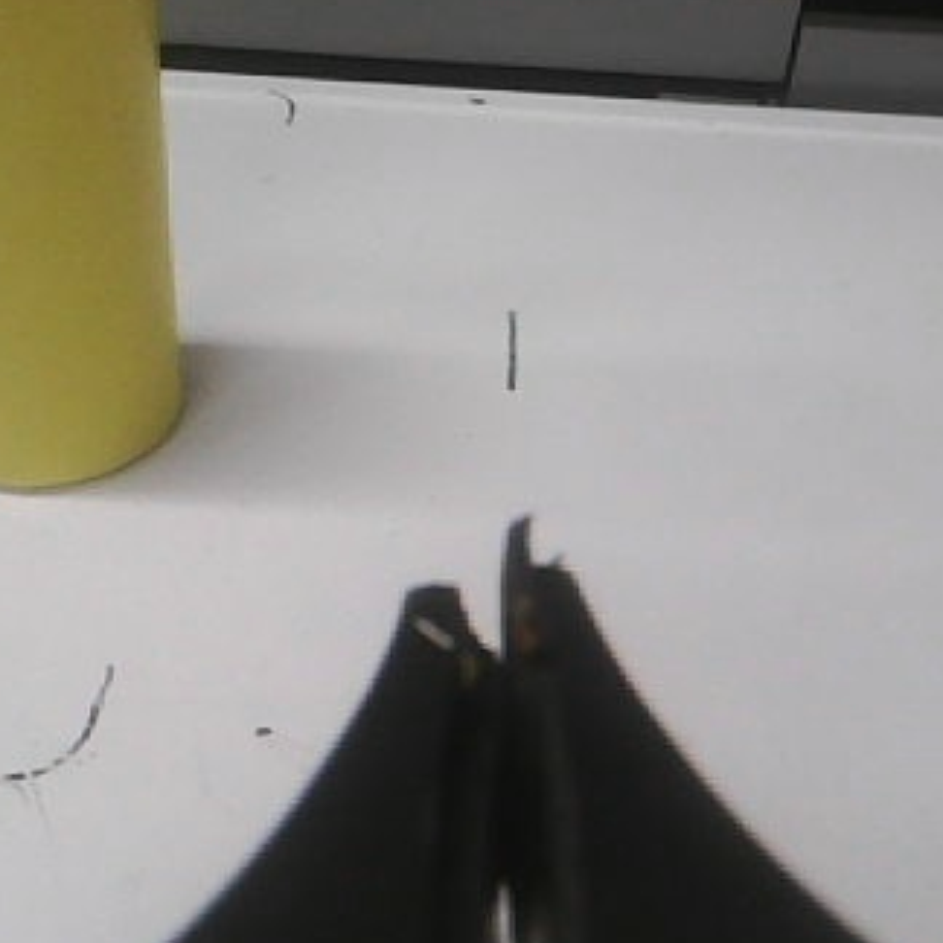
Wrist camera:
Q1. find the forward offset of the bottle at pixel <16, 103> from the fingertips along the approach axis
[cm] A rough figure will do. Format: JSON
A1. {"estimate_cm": 18}

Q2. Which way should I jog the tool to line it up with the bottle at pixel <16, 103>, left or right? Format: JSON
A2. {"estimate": "left"}

